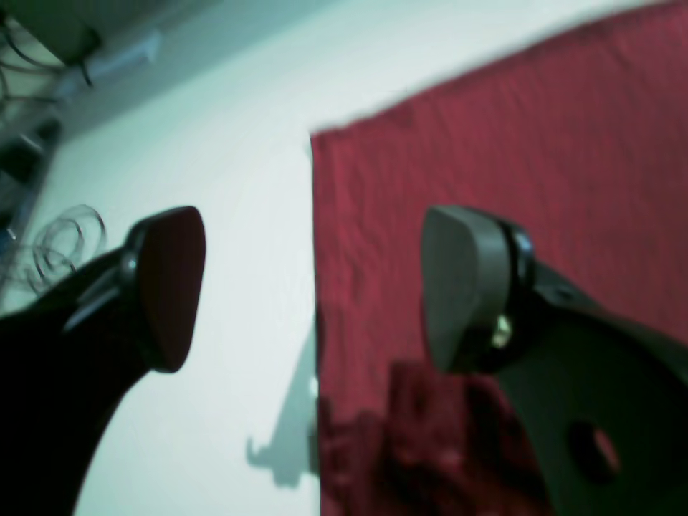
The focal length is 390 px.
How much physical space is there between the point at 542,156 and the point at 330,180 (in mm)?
154

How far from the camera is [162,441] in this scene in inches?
10.82

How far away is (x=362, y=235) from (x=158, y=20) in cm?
60.0

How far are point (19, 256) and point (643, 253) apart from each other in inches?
25.10

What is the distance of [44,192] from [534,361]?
66.6 centimetres

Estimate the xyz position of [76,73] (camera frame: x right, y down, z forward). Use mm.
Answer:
(-490, -338, 684)

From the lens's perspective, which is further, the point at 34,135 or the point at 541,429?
the point at 34,135

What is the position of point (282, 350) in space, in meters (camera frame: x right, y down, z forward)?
(-0.044, 0.065, 0.271)

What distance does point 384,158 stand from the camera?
0.31 meters

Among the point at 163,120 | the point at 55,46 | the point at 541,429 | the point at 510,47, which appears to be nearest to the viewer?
the point at 541,429

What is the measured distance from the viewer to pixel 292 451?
0.24m

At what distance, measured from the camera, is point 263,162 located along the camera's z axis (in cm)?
36.7

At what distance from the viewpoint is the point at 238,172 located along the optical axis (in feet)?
1.24

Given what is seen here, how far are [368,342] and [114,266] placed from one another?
0.19 metres

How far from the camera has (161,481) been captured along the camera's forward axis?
259mm

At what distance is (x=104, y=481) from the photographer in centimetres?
27.8

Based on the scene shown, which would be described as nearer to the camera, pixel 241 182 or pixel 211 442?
pixel 211 442

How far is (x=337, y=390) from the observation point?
244mm

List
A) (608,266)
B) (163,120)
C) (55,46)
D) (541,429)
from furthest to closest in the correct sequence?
(55,46), (163,120), (608,266), (541,429)

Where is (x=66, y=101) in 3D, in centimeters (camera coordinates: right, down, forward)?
(-48.4, -27.3, 65.0)

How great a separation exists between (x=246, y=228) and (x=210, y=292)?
0.208 feet

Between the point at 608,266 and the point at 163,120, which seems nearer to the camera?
the point at 608,266

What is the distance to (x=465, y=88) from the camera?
1.022 ft
